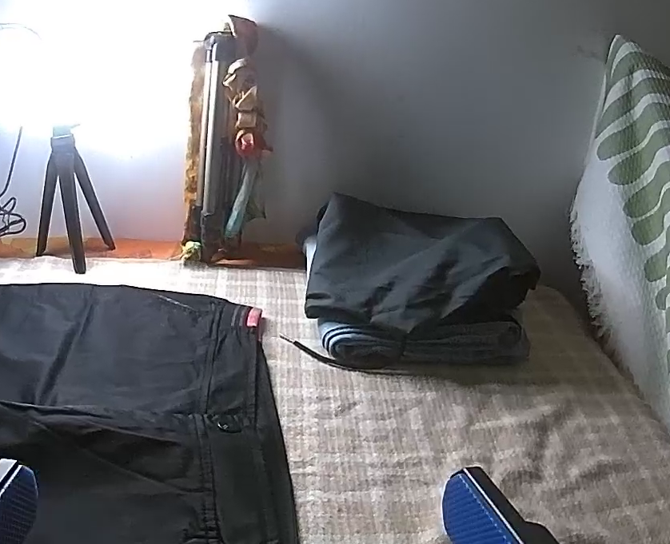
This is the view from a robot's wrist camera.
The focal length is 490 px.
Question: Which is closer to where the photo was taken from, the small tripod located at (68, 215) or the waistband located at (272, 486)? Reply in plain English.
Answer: It's the waistband.

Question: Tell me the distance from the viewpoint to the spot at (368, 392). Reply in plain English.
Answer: Approximately 18.0in.

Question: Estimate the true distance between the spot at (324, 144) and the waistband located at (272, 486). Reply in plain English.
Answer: My estimate is 19.4in.

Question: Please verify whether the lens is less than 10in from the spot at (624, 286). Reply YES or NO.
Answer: NO.

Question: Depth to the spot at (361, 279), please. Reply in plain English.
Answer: Roughly 20.5in.

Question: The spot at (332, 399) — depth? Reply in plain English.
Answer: Approximately 17.4in.

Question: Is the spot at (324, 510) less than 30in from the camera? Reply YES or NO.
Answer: YES.

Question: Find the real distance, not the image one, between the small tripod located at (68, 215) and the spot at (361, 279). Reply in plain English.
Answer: Looks like 15.4in.

